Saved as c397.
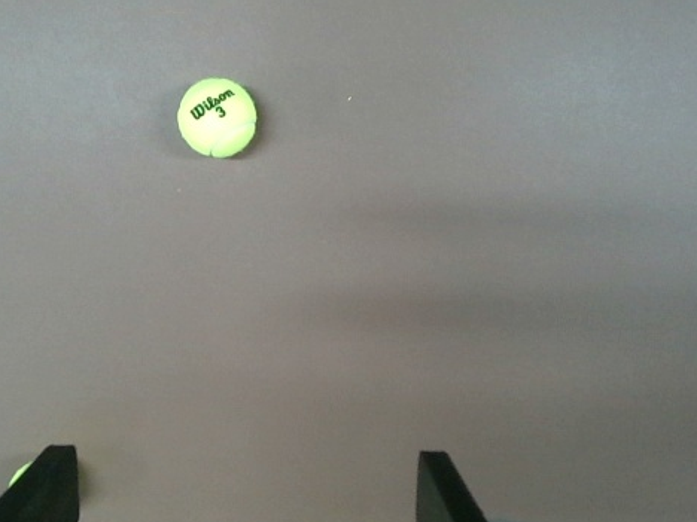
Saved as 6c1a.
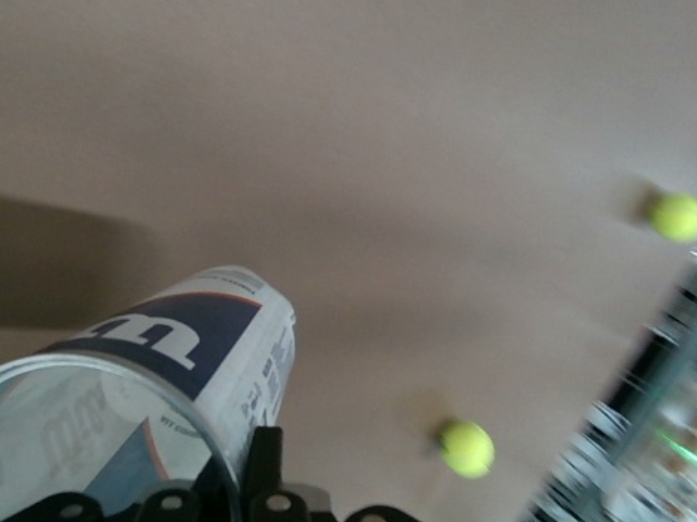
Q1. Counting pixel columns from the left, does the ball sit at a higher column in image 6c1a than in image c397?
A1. yes

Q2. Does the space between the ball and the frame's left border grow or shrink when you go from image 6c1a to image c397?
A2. shrink

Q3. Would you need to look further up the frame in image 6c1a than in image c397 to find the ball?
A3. no

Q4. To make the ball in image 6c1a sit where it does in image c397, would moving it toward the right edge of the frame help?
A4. no

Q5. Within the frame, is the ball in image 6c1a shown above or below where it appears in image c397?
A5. below

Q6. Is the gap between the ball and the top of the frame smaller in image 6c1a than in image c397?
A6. no

